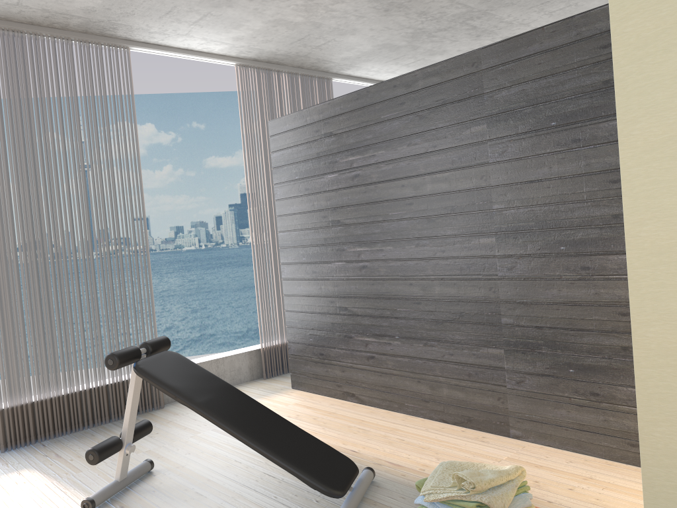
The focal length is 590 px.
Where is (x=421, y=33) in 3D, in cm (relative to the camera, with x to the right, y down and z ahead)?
(67, -178, 474)

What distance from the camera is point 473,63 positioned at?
3.21m

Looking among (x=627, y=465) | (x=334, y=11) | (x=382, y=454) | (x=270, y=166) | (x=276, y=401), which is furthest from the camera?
(x=270, y=166)

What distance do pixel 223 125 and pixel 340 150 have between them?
30.5 metres

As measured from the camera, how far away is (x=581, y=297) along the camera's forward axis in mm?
2874

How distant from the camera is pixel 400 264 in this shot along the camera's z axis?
12.3 feet

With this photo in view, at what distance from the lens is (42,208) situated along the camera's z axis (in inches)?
156

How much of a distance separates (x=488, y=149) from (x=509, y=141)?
0.13 meters

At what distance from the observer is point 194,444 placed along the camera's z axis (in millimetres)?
3579

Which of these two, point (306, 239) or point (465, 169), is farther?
point (306, 239)

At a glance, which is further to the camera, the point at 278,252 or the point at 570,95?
the point at 278,252

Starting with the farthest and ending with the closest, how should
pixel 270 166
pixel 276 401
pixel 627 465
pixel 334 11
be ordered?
pixel 270 166, pixel 276 401, pixel 334 11, pixel 627 465

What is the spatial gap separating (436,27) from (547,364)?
287 centimetres

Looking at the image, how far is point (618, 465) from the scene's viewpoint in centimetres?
277

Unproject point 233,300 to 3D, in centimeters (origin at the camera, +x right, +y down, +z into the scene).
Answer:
(-601, 265, 3339)

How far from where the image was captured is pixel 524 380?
3147 mm

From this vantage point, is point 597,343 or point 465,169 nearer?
point 597,343

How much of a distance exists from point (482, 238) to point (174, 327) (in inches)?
1236

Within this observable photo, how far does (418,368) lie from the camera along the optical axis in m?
3.70

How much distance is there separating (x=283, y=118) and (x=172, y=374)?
93.5 inches

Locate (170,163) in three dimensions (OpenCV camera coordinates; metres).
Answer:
(-9.34, -5.05, 32.56)

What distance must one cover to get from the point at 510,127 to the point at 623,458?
1.73 metres

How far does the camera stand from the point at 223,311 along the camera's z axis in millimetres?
33300
